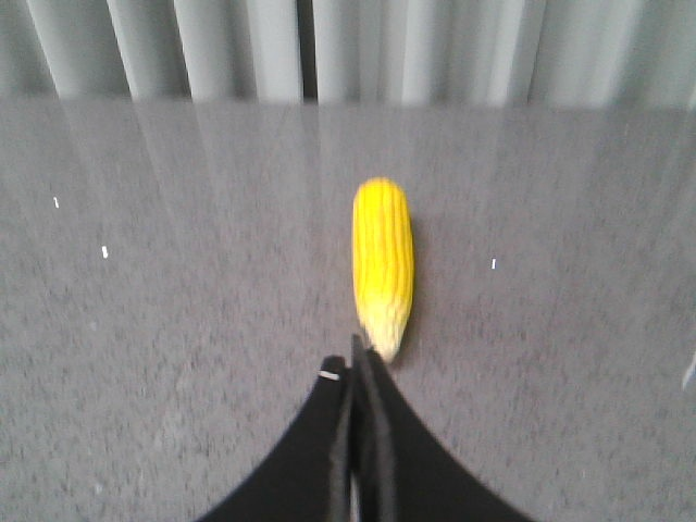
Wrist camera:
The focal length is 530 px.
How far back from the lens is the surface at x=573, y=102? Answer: 71.4 cm.
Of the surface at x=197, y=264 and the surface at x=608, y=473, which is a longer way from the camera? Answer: The surface at x=197, y=264.
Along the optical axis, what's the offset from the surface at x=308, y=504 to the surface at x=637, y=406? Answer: 27.9 cm.
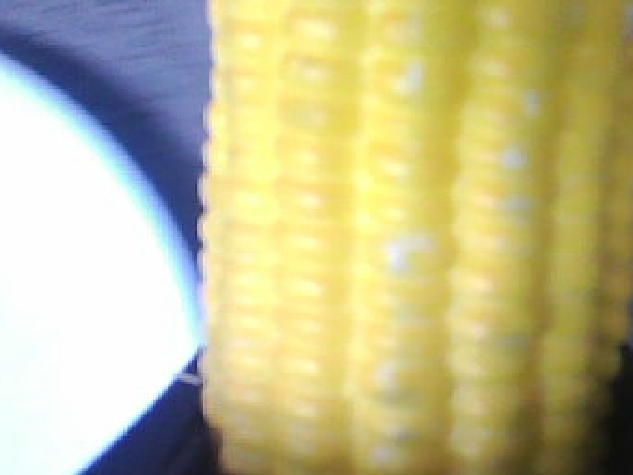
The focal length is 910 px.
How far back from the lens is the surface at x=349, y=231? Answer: 8.0 cm.
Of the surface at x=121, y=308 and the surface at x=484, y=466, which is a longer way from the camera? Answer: The surface at x=121, y=308.
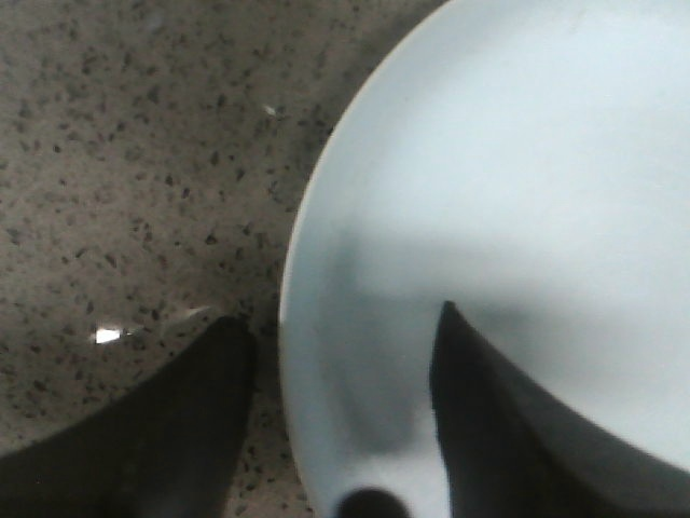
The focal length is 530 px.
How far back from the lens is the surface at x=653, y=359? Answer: 14.6 cm.
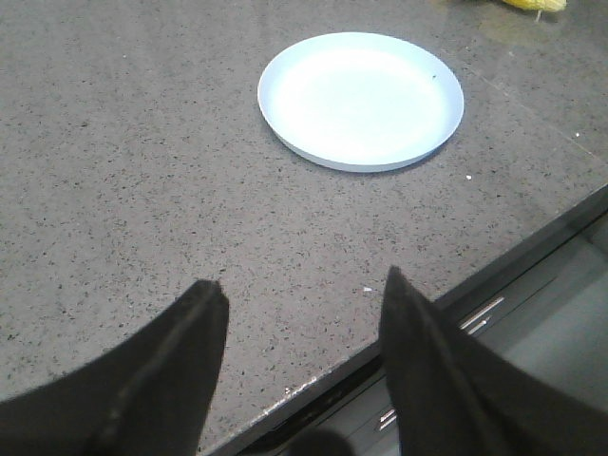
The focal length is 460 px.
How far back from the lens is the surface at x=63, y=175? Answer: 38.3 cm.
